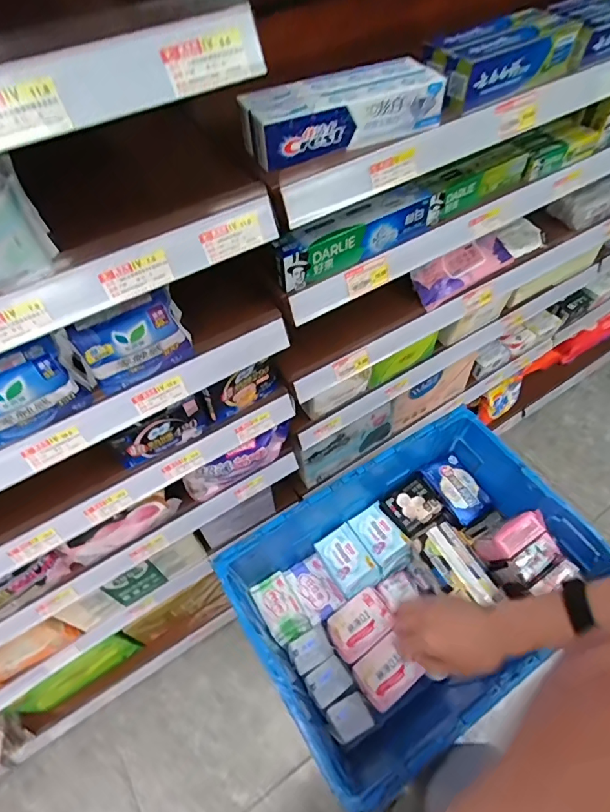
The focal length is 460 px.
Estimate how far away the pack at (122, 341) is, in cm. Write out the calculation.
Opposite edges: (81, 359), (181, 314)
True size ≈ 12.8 cm
Size in pixels = sqrt((181 - 81)^2 + (359 - 314)^2) = 110 px
Depth = focal length * true size / size in pixels = 460 * 12.8 / 110 = 53.5 cm
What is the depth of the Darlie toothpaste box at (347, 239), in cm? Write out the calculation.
Opposite edges: (277, 269), (439, 198)
True size ≈ 23.5 cm
Size in pixels = sqrt((439 - 277)^2 + (269 - 198)^2) = 177 px
Depth = focal length * true size / size in pixels = 460 * 23.5 / 177 = 61.1 cm
